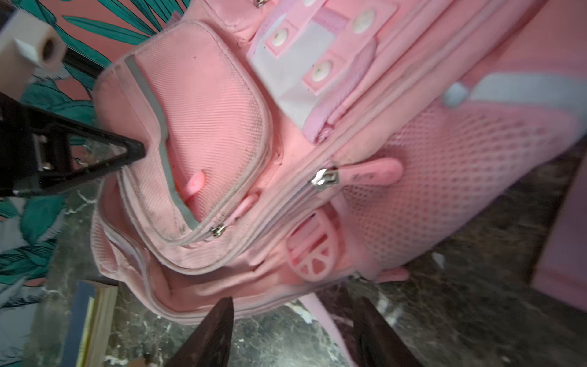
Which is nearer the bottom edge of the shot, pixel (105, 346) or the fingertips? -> pixel (105, 346)
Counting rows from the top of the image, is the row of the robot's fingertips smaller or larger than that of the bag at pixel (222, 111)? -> larger
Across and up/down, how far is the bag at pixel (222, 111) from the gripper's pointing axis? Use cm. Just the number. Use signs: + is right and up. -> [-5.5, 6.5]
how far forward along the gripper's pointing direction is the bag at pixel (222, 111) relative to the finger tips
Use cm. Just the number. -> 11.9
